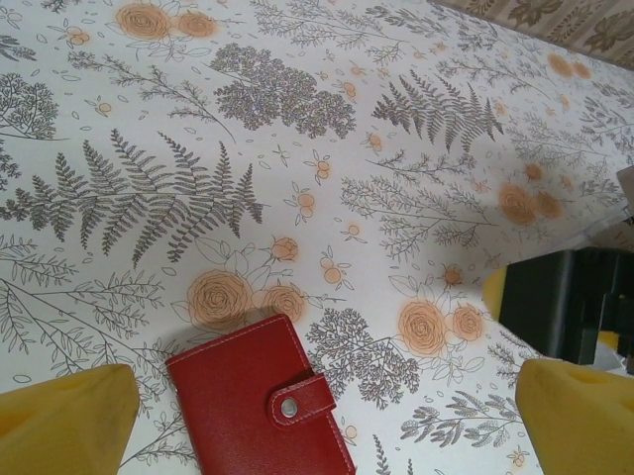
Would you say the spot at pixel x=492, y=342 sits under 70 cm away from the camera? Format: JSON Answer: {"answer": true}
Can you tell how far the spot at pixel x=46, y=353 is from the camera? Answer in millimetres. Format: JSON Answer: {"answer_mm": 204}
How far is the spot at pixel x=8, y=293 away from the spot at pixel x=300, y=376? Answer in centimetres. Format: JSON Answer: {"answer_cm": 16.9}
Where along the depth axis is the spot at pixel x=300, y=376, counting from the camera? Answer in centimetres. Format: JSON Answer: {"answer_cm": 22.8}
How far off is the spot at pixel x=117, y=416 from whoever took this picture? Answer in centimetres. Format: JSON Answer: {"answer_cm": 8.6}
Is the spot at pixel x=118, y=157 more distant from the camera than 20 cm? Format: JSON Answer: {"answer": true}
